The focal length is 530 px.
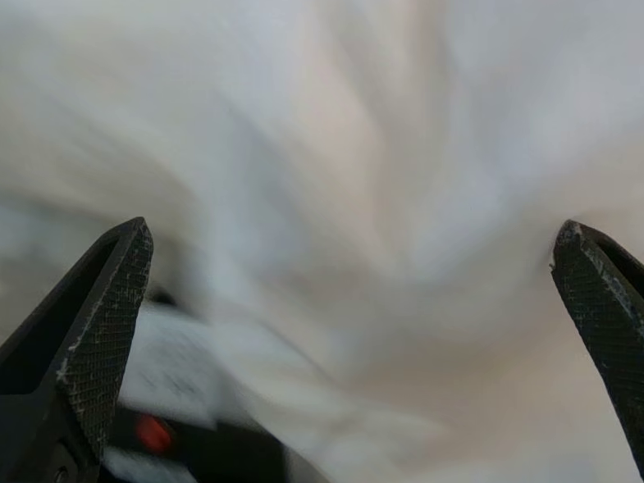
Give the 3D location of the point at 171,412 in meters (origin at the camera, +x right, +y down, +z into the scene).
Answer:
(-0.153, 0.174, 0.530)

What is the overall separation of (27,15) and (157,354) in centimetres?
41.2

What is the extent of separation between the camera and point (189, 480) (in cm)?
52.5

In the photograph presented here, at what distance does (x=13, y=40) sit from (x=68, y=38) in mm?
26

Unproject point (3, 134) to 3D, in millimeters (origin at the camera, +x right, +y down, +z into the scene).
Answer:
(-145, -48, 240)

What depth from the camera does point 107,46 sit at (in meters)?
0.181

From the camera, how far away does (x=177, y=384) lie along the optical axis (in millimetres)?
533

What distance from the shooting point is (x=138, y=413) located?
1.753 feet

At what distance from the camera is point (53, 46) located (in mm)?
188

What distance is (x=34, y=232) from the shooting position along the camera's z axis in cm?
87.2

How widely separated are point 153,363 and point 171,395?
1.49 inches

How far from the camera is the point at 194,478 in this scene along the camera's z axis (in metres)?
0.524

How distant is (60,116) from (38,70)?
0.066 ft

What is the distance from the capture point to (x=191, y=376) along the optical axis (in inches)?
20.93

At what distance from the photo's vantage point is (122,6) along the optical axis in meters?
0.171

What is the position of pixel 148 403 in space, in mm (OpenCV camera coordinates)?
(-178, 166, 535)
